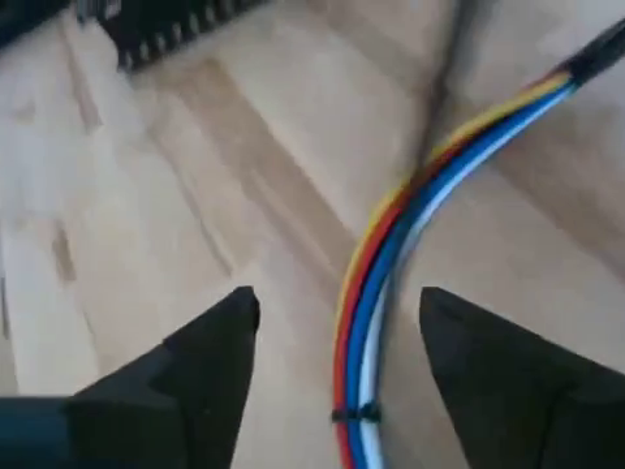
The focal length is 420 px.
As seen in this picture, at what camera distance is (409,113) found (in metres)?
0.216

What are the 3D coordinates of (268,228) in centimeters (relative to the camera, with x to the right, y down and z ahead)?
(-2.2, -0.3, 20.7)

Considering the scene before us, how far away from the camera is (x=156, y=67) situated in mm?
305

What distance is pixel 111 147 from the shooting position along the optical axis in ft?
0.906

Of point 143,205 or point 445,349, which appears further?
point 143,205

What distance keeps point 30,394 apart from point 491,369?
0.721 feet

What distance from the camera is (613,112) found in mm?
182

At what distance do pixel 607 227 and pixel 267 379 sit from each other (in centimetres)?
14.6

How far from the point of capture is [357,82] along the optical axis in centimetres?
23.7

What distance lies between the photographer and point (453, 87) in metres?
0.215

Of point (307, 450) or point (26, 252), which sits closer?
point (307, 450)

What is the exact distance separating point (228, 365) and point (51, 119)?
322 mm

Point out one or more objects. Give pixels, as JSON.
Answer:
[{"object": "thin black tie", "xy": [356, 414]}, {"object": "cables", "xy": [404, 228]}]

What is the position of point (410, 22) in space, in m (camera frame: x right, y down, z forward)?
(0.058, -0.125, 0.248)

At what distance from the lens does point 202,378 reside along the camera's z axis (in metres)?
0.063

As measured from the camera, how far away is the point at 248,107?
0.836ft

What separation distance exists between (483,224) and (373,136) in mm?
73

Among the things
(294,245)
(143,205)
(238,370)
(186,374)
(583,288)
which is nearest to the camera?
(186,374)
